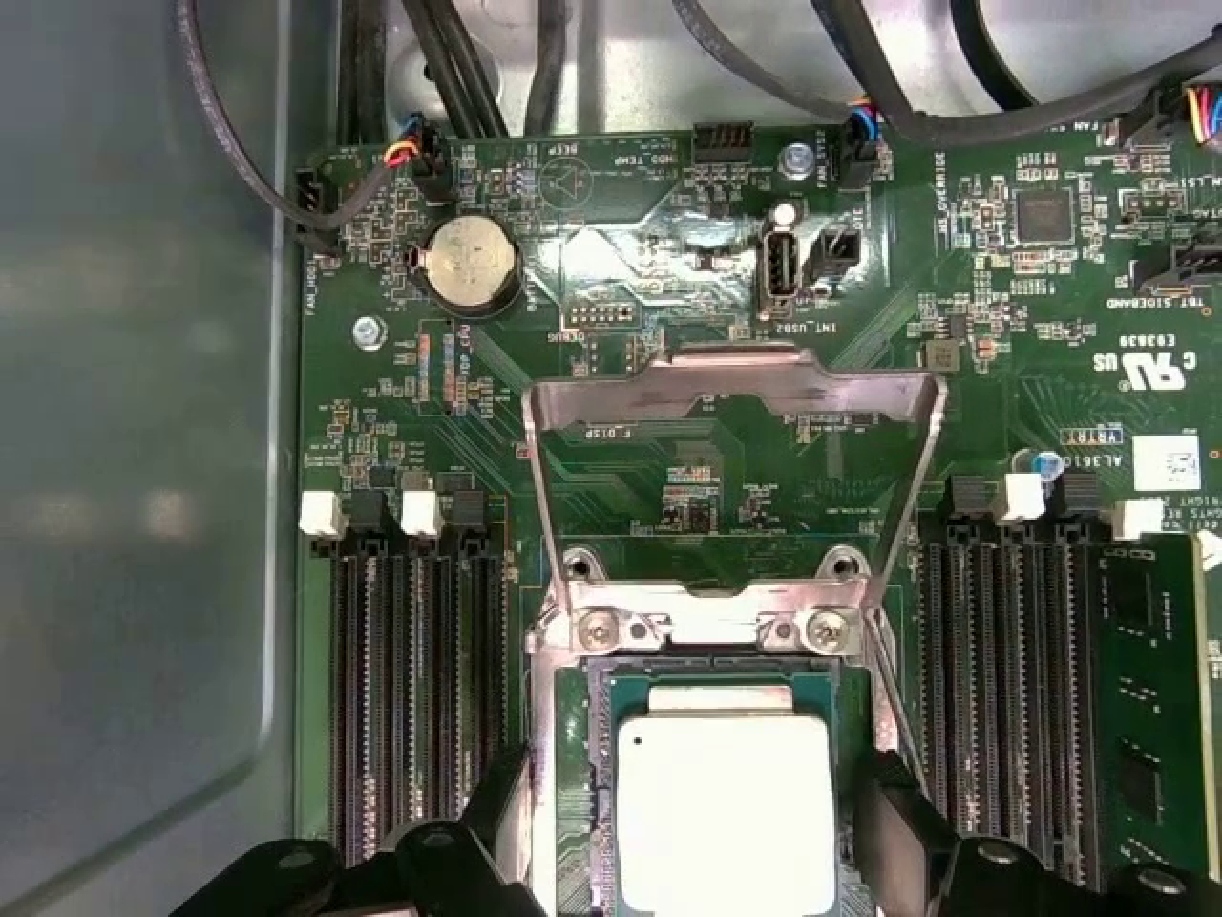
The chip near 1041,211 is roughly 0.01 meters across.
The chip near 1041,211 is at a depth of 0.16 meters.
